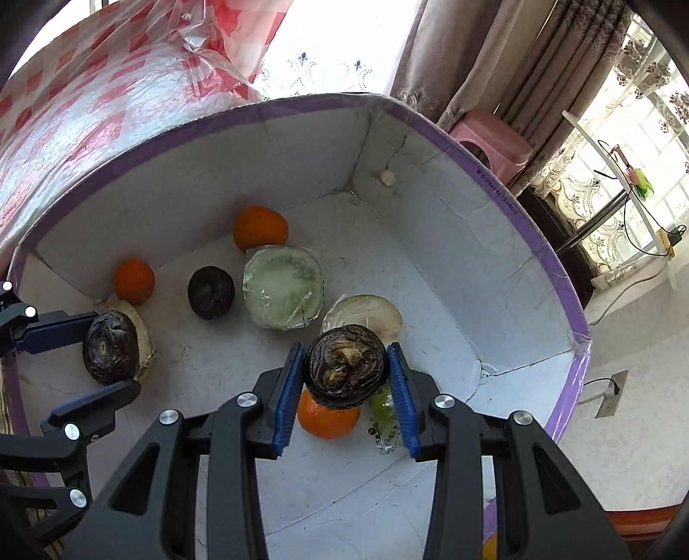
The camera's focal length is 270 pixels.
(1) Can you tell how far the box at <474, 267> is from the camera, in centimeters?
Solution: 18.8
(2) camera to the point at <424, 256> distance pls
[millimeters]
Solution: 227
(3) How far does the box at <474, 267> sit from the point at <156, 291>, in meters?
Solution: 0.259
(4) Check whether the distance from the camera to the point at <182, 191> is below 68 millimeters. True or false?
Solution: False.
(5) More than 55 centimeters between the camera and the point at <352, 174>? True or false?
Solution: False.
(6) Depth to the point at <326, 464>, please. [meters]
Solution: 0.157
